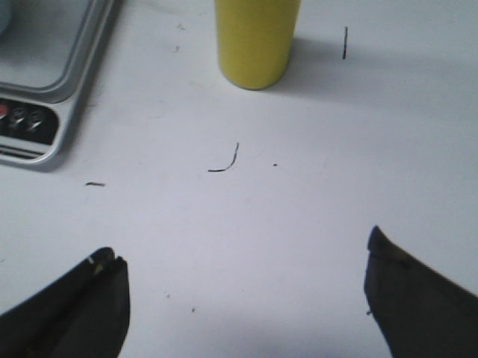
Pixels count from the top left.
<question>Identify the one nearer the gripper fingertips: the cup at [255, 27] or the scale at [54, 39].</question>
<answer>The cup</answer>
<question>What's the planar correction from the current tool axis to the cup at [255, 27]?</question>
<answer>Right 0.3 inches / up 2.9 inches</answer>
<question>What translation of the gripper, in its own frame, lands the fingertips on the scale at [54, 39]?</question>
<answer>Left 6.0 inches / up 2.6 inches / forward 8.7 inches</answer>
